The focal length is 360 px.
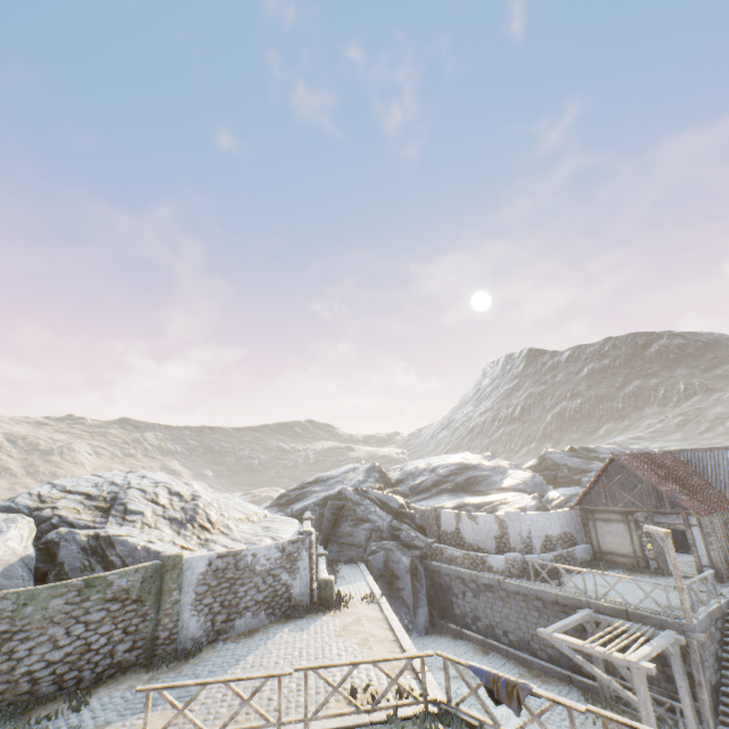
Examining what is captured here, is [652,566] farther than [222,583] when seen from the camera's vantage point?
Yes

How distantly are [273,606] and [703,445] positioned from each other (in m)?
77.6

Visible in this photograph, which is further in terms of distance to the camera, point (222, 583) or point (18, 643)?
point (222, 583)

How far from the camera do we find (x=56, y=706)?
32.6 ft

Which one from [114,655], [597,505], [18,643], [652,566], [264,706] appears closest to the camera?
[264,706]

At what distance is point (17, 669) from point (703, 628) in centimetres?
2207

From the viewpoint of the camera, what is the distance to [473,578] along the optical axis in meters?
20.4

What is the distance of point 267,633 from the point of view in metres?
13.8

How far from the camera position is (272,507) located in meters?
36.0

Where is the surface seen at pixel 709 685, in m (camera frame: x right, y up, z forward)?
(11.68, -10.87, 12.35)

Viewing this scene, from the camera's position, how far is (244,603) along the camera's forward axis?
1439 centimetres

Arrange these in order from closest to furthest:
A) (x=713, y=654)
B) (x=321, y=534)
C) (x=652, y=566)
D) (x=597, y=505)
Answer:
(x=713, y=654)
(x=652, y=566)
(x=597, y=505)
(x=321, y=534)

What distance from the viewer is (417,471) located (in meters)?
38.5

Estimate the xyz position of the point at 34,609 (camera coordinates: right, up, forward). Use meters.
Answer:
(-9.53, -7.09, 10.53)

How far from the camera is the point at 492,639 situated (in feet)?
61.3

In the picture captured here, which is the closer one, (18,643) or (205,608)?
(18,643)

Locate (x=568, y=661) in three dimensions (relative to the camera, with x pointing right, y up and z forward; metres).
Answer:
(8.77, -12.73, 15.64)

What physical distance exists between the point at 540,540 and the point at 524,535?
45.7 inches

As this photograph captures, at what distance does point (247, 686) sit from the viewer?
1039 centimetres

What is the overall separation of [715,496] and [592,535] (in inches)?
254

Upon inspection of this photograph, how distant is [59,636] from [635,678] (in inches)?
679

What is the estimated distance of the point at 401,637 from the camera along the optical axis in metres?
12.6

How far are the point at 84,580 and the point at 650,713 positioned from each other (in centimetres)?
1755
